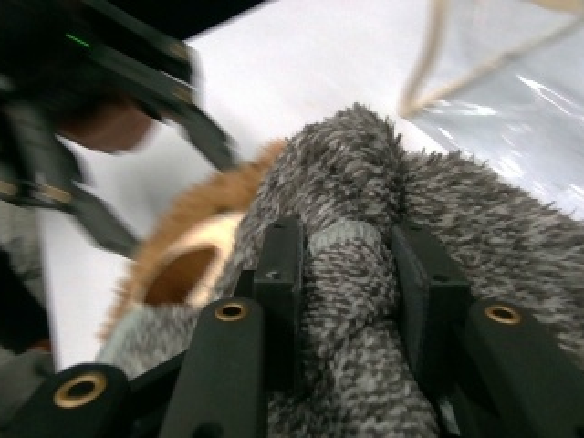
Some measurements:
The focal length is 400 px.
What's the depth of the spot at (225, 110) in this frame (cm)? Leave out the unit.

39.0

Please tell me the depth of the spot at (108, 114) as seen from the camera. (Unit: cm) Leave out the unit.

22.1

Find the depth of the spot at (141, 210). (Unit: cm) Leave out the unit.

32.5

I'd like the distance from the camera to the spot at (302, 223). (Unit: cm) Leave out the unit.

9.7

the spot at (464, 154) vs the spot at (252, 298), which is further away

spot at (464, 154)

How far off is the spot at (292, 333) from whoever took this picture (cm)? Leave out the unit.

7.2

